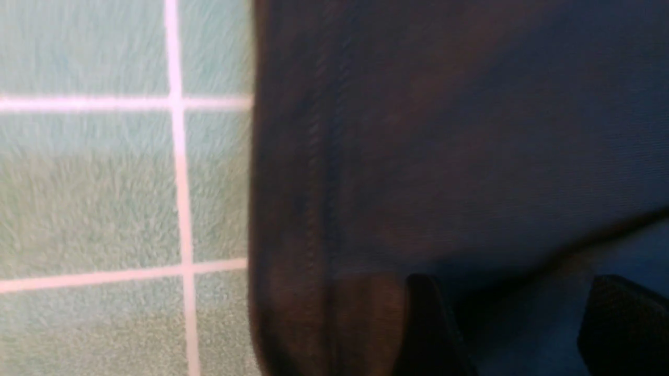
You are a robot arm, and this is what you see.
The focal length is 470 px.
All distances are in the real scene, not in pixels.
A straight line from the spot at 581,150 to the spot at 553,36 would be 0.03 metres long.
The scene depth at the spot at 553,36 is 0.12 metres.
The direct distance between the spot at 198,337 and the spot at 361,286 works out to 0.05 metres.
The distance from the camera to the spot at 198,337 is 0.12 metres.
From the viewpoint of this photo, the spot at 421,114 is 0.12 metres away.
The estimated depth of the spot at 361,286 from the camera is 0.13 metres.
